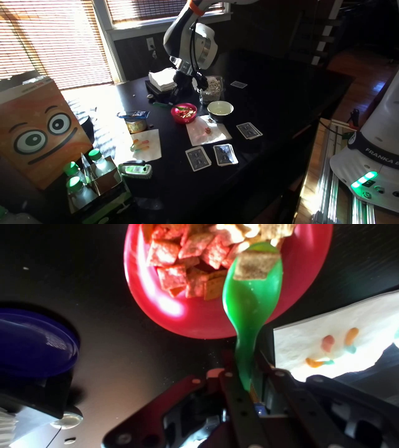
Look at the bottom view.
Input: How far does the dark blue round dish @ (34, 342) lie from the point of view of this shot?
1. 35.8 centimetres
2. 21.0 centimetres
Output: 2.
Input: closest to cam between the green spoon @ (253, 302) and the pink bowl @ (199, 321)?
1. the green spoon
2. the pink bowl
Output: 1.
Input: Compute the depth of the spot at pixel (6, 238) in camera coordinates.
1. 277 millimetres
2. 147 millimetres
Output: 2.
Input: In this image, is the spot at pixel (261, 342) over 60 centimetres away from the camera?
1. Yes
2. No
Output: 2.
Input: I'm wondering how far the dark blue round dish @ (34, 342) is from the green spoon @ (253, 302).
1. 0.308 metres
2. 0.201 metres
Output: 2.
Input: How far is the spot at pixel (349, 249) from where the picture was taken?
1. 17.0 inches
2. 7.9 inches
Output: 2.
